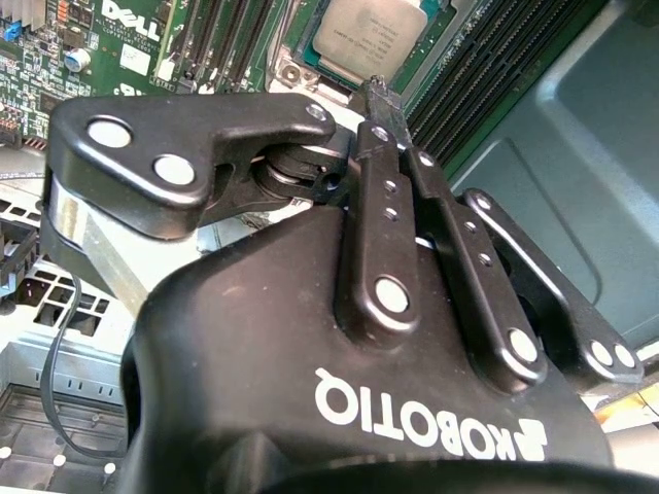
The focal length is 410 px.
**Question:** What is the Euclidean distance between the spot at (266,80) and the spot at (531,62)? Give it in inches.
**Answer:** roughly 5.3 inches

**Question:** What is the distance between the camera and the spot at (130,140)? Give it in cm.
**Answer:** roughly 6.9 centimetres

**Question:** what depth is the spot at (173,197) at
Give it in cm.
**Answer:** roughly 6.5 centimetres

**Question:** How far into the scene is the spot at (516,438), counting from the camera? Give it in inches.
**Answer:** roughly 2.4 inches

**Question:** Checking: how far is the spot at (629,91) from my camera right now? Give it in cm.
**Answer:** roughly 16.7 centimetres

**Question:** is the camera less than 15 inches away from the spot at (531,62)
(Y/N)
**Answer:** Y

